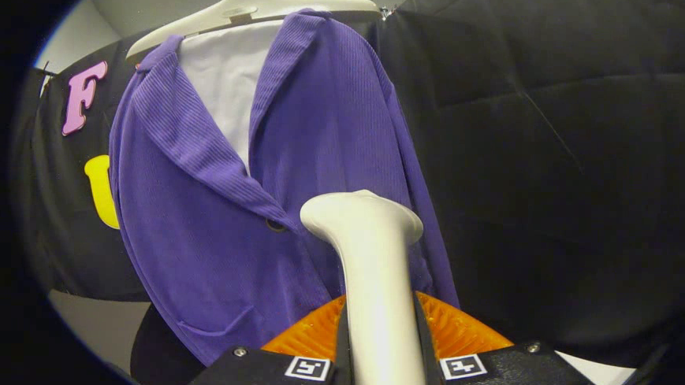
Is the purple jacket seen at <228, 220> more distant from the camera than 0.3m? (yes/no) No
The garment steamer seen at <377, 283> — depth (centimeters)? 12.0
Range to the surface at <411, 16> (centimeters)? 76.5
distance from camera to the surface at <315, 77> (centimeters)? 23.8
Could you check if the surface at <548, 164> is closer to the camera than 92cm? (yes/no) Yes
